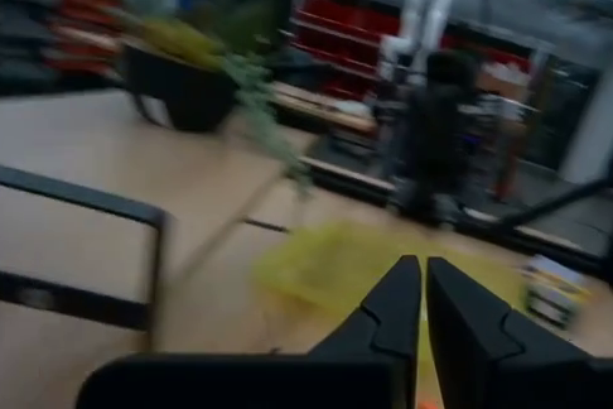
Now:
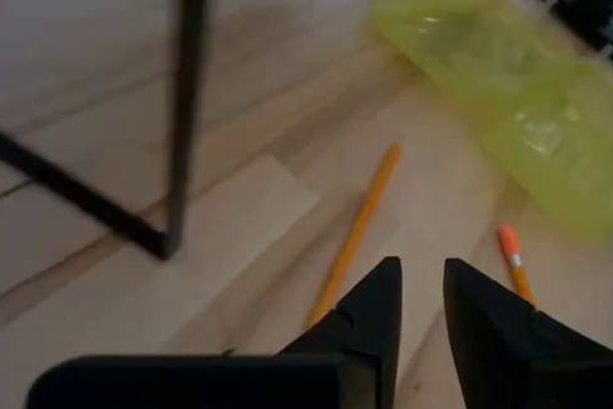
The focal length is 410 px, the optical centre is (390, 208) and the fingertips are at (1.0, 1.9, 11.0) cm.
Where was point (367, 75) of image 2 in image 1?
[270, 319]
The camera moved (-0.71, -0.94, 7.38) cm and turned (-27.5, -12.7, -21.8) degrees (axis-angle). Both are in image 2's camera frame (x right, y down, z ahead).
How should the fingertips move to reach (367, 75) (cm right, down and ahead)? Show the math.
In image 1: (270, 319)
Lens distortion: small, but there's too little parallax to triangulate reliably
Estimated depth ~ 32.4 cm
Right of the camera = (x - centre x) * depth / focal length = (367 - 390) * 32.4 / 410 = -1.8 cm
Down from the camera = (y - centre y) * depth / focal length = (75 - 208) * 32.4 / 410 = -10.5 cm
Offset = (right, down, depth) - fingertips = (-1.8, -10.5, 32.4) - (1.0, 1.9, 11.0) = (-2.8, -12.4, 21.4) cm
Between the fingers? no
